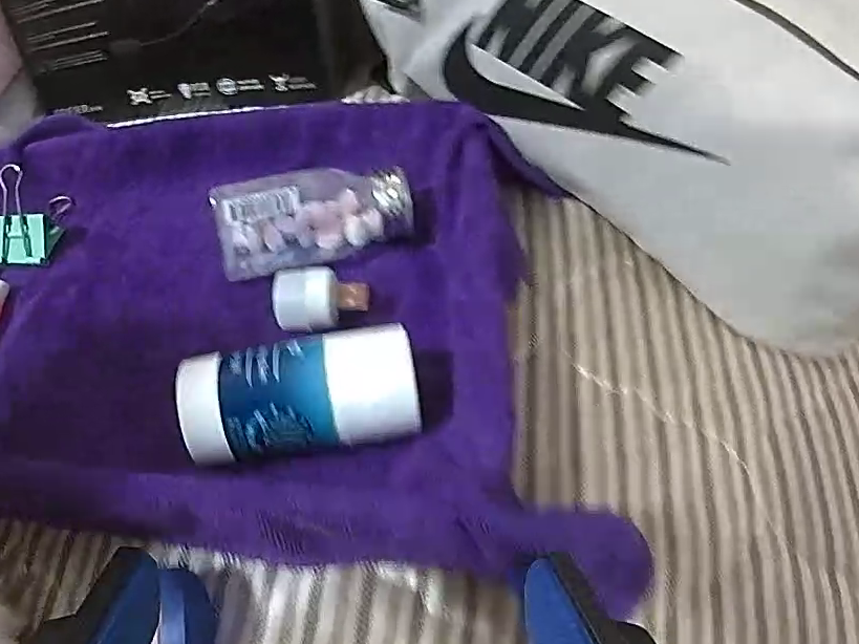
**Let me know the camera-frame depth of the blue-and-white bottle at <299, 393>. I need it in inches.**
~7.7 in

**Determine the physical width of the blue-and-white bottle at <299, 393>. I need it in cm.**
~3.6 cm

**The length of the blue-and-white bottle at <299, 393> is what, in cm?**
~7.5 cm

